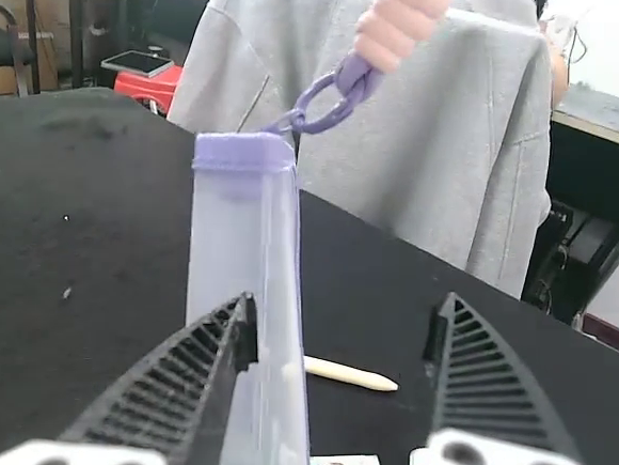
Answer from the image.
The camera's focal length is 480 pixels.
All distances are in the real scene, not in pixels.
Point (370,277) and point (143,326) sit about 20.8 cm from each other.
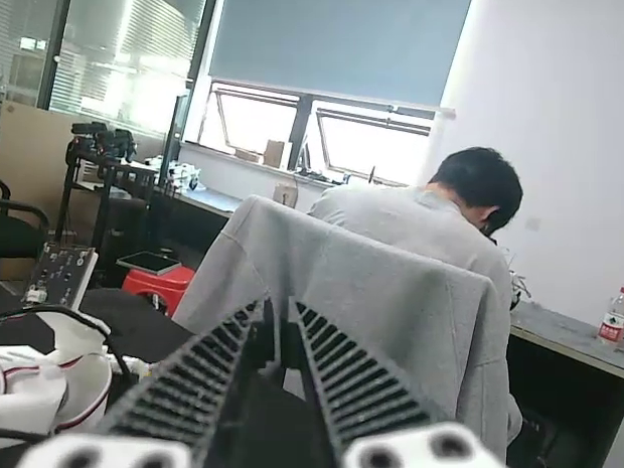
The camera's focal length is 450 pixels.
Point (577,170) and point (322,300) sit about 167.6 cm from each other.
